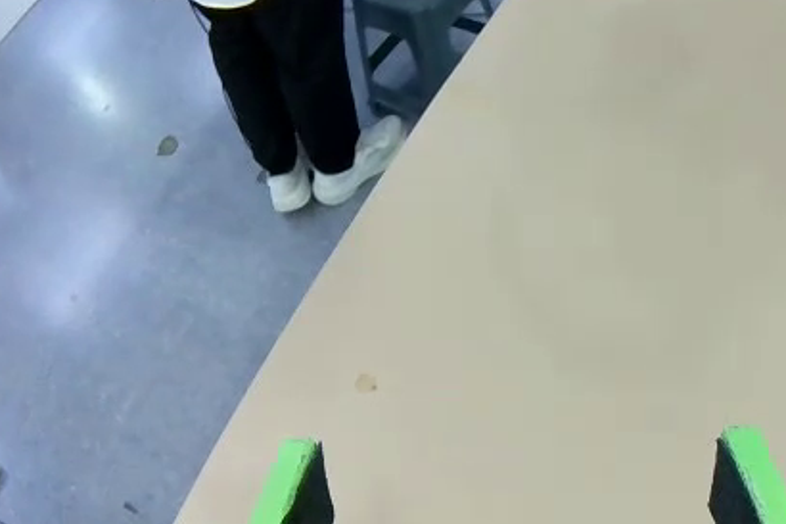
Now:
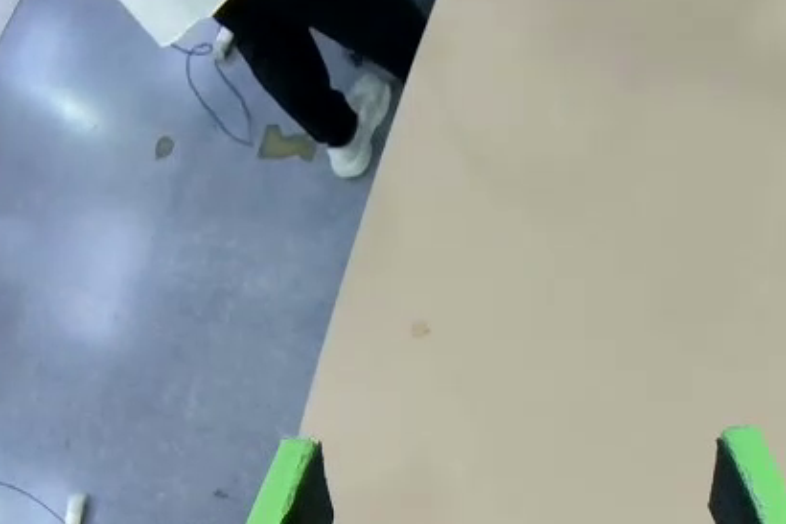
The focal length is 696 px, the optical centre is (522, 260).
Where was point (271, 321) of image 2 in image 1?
[226, 348]
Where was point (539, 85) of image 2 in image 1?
[560, 152]
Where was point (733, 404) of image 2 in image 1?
out of view
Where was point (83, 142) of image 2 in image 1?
[90, 120]
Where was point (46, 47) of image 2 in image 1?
[83, 16]
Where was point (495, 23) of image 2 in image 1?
[528, 80]
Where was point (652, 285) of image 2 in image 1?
[636, 391]
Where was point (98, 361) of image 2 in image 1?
[45, 339]
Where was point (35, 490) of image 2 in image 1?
out of view
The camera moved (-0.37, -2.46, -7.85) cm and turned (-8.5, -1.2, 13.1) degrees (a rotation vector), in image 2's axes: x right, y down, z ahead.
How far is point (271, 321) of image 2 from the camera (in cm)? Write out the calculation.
Match in image 1: (226, 348)
Lens distortion: too large to triangulate
Estimated depth: about 174.7 cm
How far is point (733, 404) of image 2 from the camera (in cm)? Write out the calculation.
Match in image 1: out of view, so can't triangulate
Estimated depth: about 60.8 cm
